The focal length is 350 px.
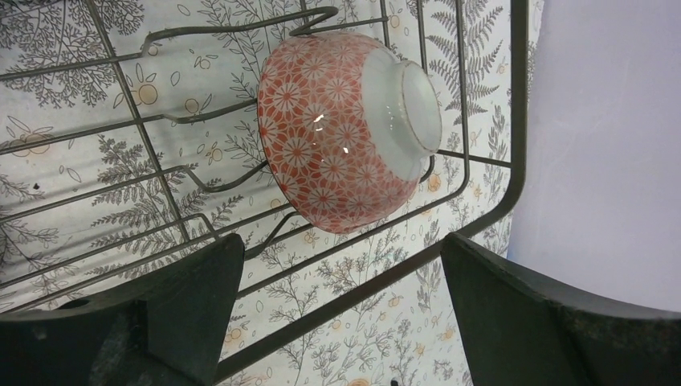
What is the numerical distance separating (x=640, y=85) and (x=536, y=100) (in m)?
0.095

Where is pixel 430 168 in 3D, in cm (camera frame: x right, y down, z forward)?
(7.9, -2.6, 31.7)

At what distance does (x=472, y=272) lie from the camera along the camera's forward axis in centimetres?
11.3

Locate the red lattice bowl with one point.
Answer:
(345,129)

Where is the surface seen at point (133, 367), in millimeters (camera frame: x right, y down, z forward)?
(-44, 36, 72)

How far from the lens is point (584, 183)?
1.180 ft

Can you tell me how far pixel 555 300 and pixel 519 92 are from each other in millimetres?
158

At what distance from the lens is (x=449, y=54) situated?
1.019ft

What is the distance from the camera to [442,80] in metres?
0.314

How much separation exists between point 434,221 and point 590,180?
0.166 m

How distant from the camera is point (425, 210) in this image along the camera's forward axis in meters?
0.337

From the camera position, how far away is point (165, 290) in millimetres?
86

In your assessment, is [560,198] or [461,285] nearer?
[461,285]

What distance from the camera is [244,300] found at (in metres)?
0.266

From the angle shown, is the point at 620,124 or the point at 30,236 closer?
the point at 30,236

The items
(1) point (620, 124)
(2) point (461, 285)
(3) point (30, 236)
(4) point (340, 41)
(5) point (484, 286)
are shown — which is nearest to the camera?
(5) point (484, 286)

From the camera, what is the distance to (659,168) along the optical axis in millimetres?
304

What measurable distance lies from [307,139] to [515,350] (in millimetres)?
111
